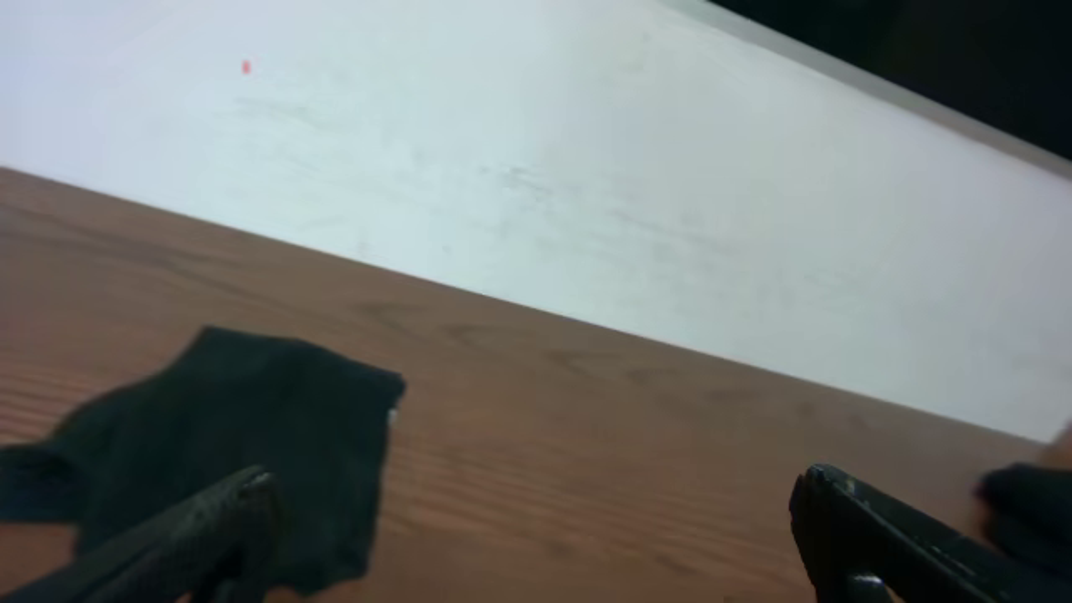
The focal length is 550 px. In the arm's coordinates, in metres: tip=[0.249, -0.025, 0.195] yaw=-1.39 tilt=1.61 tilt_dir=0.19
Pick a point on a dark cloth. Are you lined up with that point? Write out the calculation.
Dark cloth: at (262, 401)
Going straight down, the gripper lands: below the picture
Error right in the picture ≈ -0.118 m
Error up in the picture ≈ 0.212 m
Picture right, in the arm's axes = (cos(yaw), sin(yaw)) = (cos(-1.39), sin(-1.39)) = (0.180, -0.984)
Picture up, in the arm's axes = (-sin(yaw), cos(yaw)) = (0.984, 0.180)
Move = error right * picture right + error up * picture up = -0.118 * (0.180, -0.984) + 0.212 * (0.984, 0.180) = (0.187, 0.154) m
Target = tip + move = (0.249, -0.025) + (0.187, 0.154) = (0.436, 0.129) m
Distance to move = sqrt(0.187^2 + 0.154^2) = 0.242 m
Lined up (within 0.02 m)? 0.242 >= 0.02, so no
